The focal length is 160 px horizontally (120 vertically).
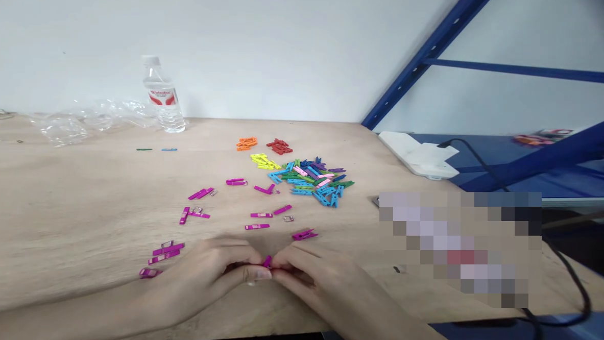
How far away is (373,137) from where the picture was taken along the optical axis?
62.6cm

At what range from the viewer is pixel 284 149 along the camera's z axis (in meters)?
0.423

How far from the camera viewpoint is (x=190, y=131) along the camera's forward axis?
39.3 cm

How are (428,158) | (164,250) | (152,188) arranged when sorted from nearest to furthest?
(164,250) < (152,188) < (428,158)

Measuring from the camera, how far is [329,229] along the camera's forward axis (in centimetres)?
28.8

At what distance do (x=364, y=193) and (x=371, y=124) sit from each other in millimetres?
457

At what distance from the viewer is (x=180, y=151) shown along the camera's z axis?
12.44 inches

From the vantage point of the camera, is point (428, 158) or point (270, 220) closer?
point (270, 220)

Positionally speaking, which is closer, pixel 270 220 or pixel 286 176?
pixel 270 220

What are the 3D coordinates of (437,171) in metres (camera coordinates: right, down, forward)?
(0.283, 0.000, 0.491)

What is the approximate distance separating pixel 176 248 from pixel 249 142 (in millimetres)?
328

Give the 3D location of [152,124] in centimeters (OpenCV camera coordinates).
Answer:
(-41.3, -17.2, 34.7)

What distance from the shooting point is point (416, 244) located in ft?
1.064

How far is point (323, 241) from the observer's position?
265 millimetres

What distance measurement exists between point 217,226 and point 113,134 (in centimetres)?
43.0

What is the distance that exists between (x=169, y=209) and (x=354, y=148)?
1.628ft

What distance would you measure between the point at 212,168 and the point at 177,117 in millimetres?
216

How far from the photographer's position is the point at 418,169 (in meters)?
0.485

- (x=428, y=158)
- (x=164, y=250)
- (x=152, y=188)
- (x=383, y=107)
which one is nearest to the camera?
(x=164, y=250)

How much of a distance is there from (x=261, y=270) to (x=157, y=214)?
0.187 meters

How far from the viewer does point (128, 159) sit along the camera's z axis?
254 millimetres

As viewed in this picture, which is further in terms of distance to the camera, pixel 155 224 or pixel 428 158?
pixel 428 158

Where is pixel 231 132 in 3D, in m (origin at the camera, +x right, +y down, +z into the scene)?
(-0.202, -0.149, 0.440)
